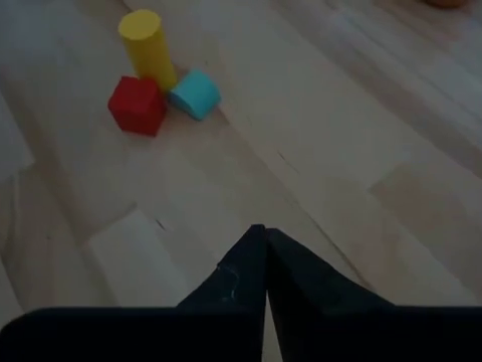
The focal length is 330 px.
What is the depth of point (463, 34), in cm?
30.0
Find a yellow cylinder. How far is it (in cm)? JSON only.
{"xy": [141, 24], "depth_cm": 22.5}
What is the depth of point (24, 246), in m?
0.221
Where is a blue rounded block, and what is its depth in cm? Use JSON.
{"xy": [195, 96], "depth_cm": 25.3}
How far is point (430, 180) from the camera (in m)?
0.237
